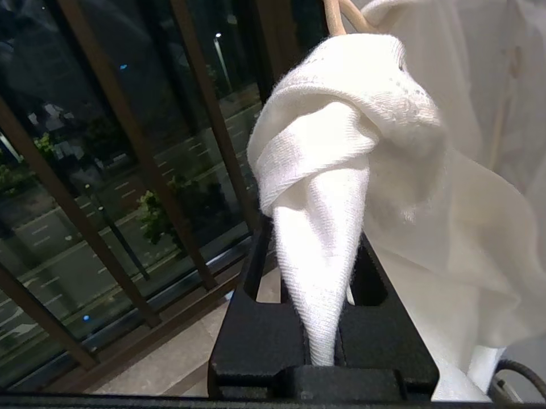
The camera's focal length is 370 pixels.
spatial distance pixel (2,283) to pixel (58,237) (inches) = 3.8
pixel (104,52)–pixel (181,131) distance (inches) = 6.4
closer to camera (pixel (181,131) vs pixel (220,287)) = pixel (181,131)
true distance pixel (46,78) to pixel (220,287) (inches) = 18.8
pixel (104,52) camera distance (inches) = 20.0
pixel (58,237) camera range (inches) = 22.4
